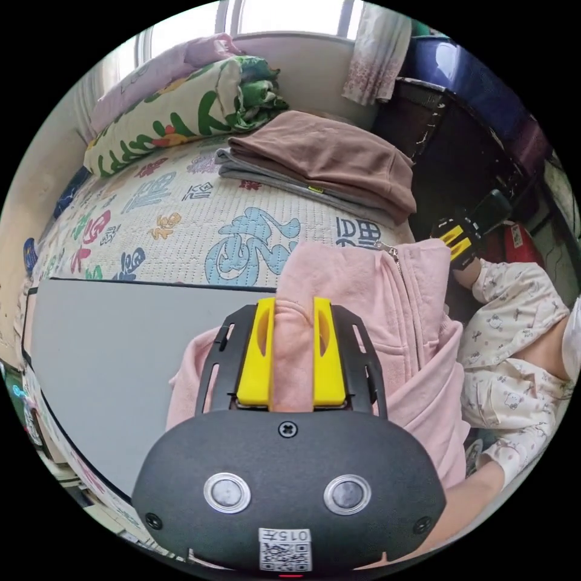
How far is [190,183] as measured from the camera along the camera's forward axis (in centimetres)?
32.6

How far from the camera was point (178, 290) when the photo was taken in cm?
21.5

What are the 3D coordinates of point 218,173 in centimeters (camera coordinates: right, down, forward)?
(-18.0, -29.2, 32.2)

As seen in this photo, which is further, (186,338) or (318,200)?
(318,200)

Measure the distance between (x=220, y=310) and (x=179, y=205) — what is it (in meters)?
0.284

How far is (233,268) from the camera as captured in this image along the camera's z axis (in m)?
0.248

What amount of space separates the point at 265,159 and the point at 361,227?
25.2cm

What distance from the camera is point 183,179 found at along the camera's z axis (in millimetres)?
334

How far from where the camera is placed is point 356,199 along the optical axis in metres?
0.307

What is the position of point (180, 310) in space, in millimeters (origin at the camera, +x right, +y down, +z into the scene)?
(-154, 19, 200)

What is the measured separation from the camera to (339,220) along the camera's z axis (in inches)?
12.14

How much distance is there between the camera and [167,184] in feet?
1.076

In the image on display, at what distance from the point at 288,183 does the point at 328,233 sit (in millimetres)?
144

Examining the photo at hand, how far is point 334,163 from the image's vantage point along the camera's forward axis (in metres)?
0.299

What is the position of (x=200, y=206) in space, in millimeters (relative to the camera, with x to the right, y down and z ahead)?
(-195, -187, 294)

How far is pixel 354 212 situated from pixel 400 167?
0.632 feet

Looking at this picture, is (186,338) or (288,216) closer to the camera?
(186,338)

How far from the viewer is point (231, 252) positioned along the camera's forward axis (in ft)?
0.847

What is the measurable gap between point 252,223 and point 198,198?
0.531 ft

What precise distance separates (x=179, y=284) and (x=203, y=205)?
18.7 centimetres

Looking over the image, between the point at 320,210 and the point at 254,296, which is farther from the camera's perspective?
the point at 320,210
